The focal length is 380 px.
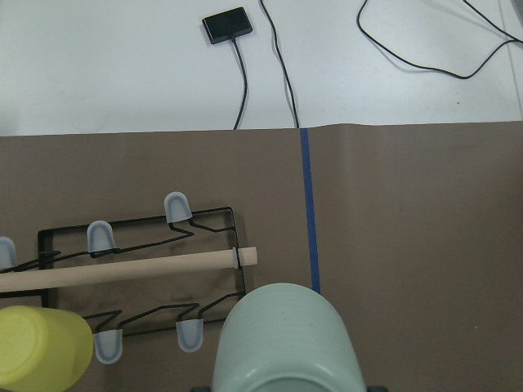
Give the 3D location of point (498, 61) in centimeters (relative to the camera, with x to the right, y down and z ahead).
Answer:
(43.1, -24.8, 68.8)

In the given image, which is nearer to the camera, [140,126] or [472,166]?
[472,166]

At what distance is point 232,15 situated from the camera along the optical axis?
0.641 meters

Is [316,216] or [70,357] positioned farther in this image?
[316,216]

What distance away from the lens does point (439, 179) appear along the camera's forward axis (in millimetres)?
516

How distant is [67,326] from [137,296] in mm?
125

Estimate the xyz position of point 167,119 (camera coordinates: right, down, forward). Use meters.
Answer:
(-0.150, -0.125, 0.602)

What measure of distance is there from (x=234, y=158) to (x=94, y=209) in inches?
7.21

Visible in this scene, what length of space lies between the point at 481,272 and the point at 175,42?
0.574 meters

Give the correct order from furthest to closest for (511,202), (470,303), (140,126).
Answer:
(140,126) → (511,202) → (470,303)

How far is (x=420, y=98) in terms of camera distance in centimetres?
65.7

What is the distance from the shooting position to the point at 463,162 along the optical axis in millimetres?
524

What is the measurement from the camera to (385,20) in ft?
2.227

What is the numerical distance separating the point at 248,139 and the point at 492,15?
0.561 metres

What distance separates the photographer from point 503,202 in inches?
20.47

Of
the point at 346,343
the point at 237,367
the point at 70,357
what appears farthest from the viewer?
the point at 70,357

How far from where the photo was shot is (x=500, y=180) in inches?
20.67

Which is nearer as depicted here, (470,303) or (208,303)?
(208,303)

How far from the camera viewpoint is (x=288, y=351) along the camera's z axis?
0.484 ft

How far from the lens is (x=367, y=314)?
47.4cm

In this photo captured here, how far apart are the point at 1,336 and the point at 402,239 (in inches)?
17.25

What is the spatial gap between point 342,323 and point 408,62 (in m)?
0.606

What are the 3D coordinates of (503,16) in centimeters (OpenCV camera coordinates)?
(45.4, -34.2, 70.7)
